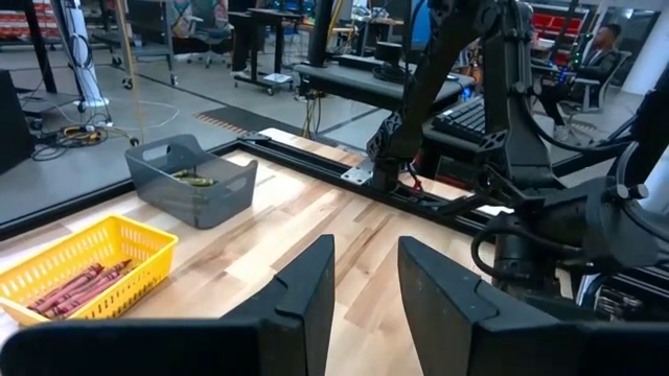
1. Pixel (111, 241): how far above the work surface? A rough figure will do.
It's 27 mm up.
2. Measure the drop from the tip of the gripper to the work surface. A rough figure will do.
The drop is 282 mm.
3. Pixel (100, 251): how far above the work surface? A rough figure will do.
It's 21 mm up.
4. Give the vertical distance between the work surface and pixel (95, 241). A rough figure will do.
Its height is 38 mm.
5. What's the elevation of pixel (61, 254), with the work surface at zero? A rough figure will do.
It's 46 mm up.
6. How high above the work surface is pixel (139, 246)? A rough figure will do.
It's 29 mm up.
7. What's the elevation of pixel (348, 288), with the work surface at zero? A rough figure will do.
Its height is 0 mm.
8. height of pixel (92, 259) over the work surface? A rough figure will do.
Its height is 18 mm.
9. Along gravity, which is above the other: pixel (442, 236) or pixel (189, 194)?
Pixel (189, 194) is higher.
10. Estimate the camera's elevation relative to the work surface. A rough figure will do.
The camera is at 353 mm.
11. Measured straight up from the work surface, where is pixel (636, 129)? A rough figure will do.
Its height is 245 mm.
